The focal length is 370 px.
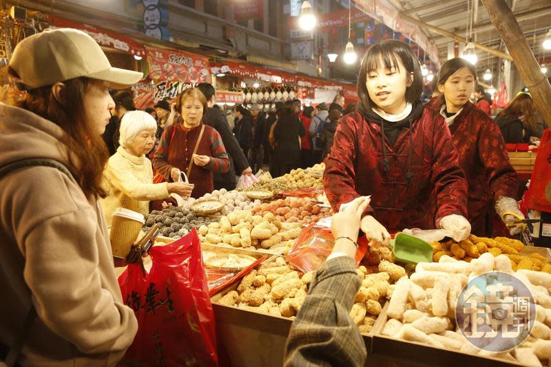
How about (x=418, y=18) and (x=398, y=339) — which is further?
(x=418, y=18)

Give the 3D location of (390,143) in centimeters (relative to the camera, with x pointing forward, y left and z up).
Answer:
(230, -71, 25)

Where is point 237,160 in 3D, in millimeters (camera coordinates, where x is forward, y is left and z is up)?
(5449, 550, 333)

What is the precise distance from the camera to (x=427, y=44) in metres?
10.4

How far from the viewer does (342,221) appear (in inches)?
52.9

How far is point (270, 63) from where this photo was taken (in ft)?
52.1

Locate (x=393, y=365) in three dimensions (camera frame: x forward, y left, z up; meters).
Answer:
(1.43, -0.45, -0.70)

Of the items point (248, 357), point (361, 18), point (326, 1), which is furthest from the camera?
point (326, 1)

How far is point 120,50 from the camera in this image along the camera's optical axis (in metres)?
7.96

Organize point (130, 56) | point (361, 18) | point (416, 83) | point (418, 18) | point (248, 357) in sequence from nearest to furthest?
point (248, 357)
point (416, 83)
point (418, 18)
point (130, 56)
point (361, 18)

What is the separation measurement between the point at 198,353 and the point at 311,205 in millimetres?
2209

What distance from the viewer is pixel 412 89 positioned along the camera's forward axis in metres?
2.29

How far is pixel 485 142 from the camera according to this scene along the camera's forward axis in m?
3.01

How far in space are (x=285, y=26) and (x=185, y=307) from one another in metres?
30.0

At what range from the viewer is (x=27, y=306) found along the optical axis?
1.14m

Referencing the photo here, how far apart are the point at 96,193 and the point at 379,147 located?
163 cm

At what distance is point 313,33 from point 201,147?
28.3m

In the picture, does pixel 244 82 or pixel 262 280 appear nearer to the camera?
pixel 262 280

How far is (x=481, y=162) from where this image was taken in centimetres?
306

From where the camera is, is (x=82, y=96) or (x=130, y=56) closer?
(x=82, y=96)

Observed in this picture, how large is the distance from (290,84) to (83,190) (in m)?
15.9

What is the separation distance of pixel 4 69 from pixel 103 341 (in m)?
1.00

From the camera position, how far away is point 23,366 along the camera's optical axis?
113 centimetres
